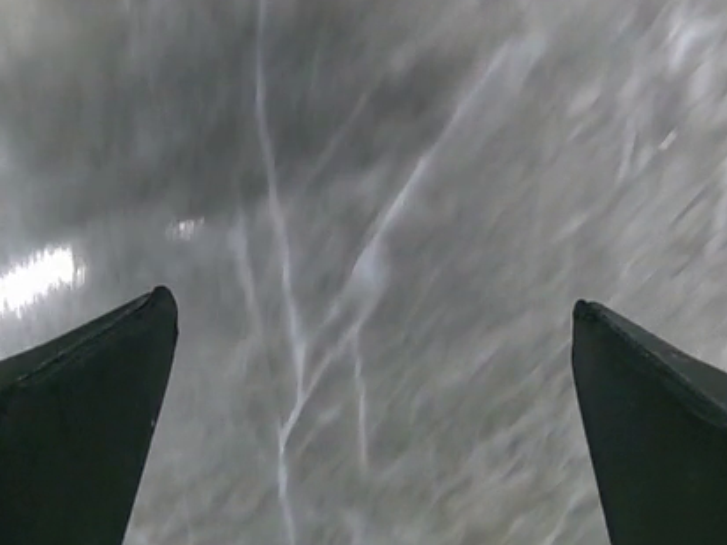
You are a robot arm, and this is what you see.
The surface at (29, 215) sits 185 mm from the camera.
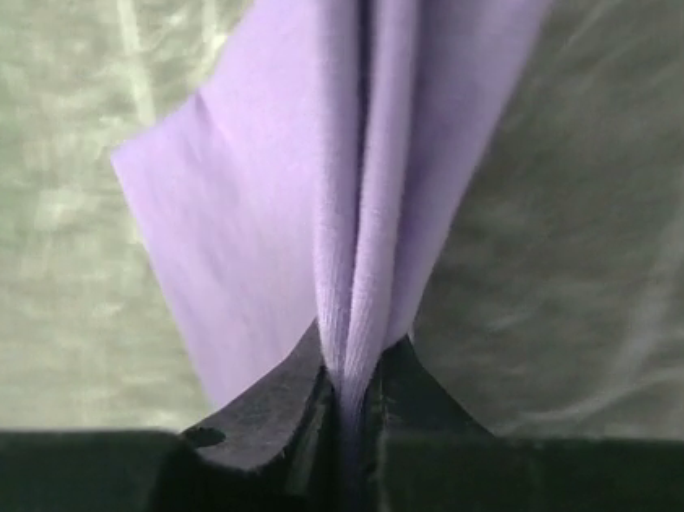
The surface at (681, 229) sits 163 mm from the camera.
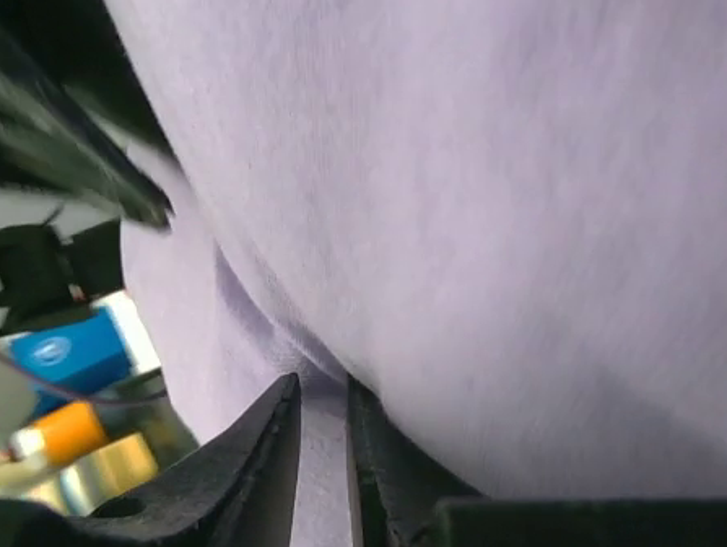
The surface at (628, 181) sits 66 mm from the camera.
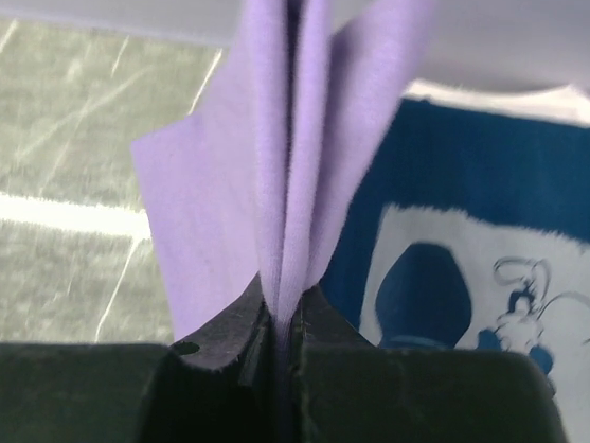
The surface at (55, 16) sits 300 mm from the camera.
